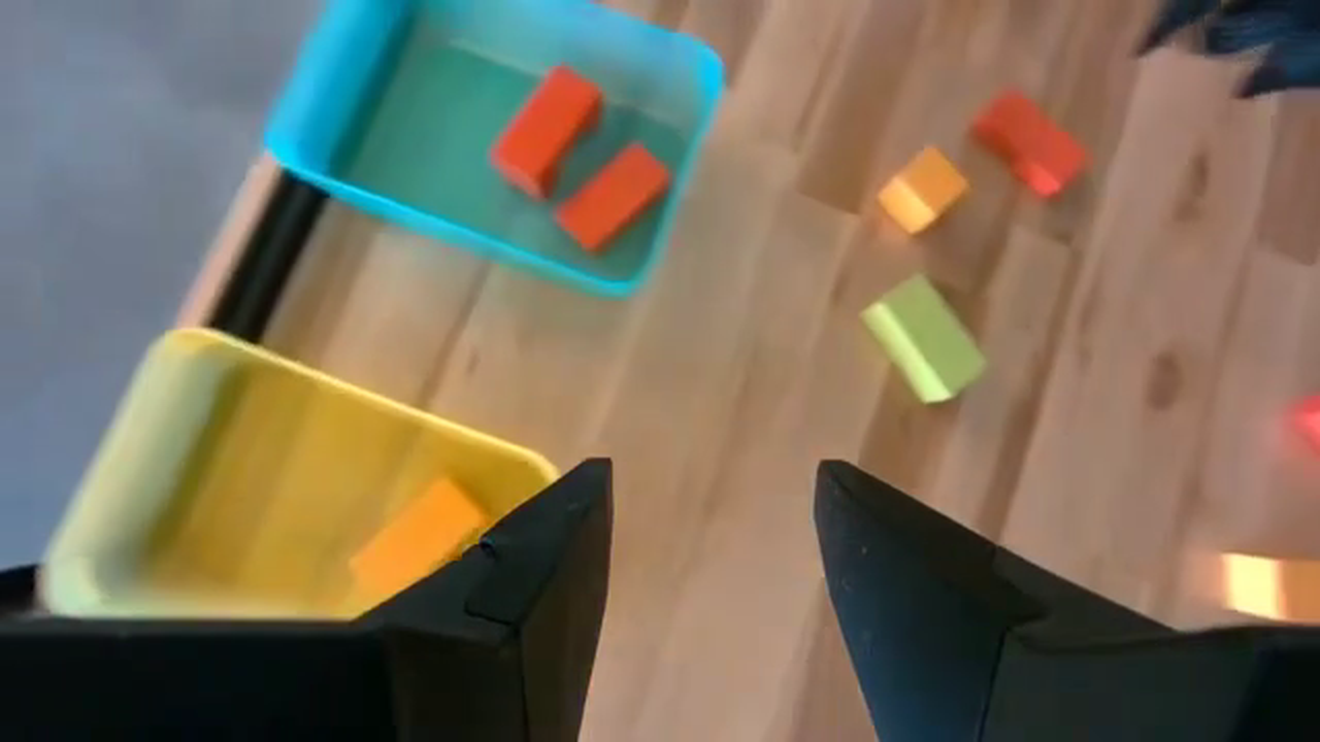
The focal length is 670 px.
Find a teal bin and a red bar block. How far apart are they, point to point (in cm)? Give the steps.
Teal bin: at (419, 71), depth ~ 36.9 cm
Red bar block: at (1015, 130), depth ~ 37.4 cm
Gap in the image plane ~ 33.6 cm
Depth gap = 37.4 - 36.9 = 0.5 cm
Total distance = sqrt(gap in the image plane**2 + depth gap**2) = sqrt(33.6**2 + 0.5**2) = 33.6 cm
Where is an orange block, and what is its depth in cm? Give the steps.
Position in the image: (557, 116)
Edges: (512, 183), (583, 79)
Size in pixels = sqrt((583 - 512)**2 + (183 - 79)**2) = 126 px
True size ~ 6.4 cm
Distance = focal length * true size / size in pixels = 670 * 6.4 / 126 = 34.0 cm
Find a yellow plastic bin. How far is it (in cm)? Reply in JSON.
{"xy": [258, 464], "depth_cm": 33.8}
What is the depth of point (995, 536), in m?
0.36
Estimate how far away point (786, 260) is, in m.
0.37
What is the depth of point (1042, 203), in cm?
38.4
